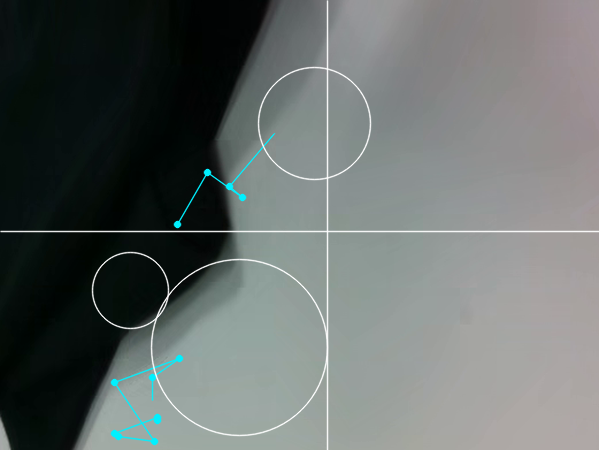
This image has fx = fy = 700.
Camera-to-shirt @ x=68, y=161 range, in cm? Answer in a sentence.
I'd say 23.2 cm.

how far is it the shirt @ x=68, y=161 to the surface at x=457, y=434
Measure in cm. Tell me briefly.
Best guess: 15.6 cm.

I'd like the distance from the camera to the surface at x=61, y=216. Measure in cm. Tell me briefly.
Maybe 22.7 cm.

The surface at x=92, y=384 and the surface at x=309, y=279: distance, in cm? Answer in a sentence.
They're about 11.6 cm apart.

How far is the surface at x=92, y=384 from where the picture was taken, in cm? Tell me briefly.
24.6 cm, roughly.

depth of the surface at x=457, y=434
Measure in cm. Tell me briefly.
Close to 13.7 cm.

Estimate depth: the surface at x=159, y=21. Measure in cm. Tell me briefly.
Estimated at 17.8 cm.

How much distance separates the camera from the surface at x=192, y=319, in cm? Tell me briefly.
Roughly 20.6 cm from the viewpoint.

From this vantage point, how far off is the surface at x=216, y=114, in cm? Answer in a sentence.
The depth is 19.6 cm.

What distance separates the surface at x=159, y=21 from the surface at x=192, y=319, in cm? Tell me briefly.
Straight line: 8.4 cm.

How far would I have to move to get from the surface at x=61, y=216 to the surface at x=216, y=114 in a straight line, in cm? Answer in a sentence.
The distance is about 6.8 cm.

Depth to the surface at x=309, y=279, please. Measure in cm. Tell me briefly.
Maybe 16.9 cm.

